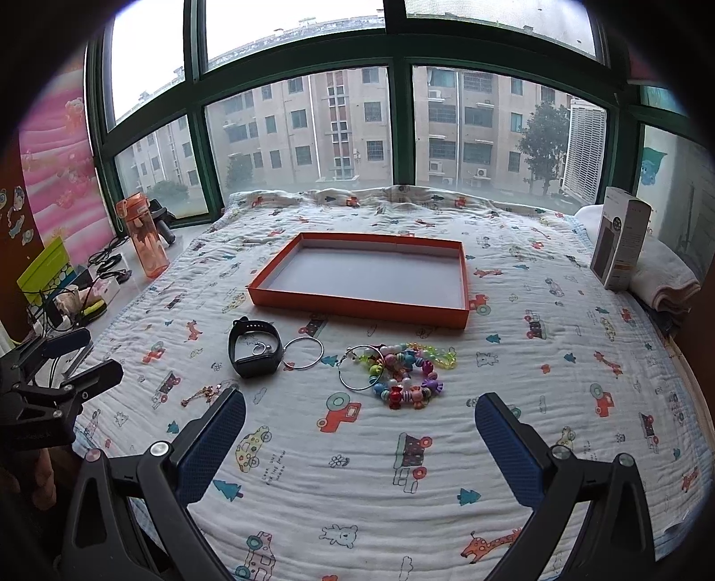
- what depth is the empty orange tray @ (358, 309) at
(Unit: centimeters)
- about 34.0 cm
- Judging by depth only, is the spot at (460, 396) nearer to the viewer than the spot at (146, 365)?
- yes
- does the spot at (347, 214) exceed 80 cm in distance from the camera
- no
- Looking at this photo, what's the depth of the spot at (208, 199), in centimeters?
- about 75.5 cm
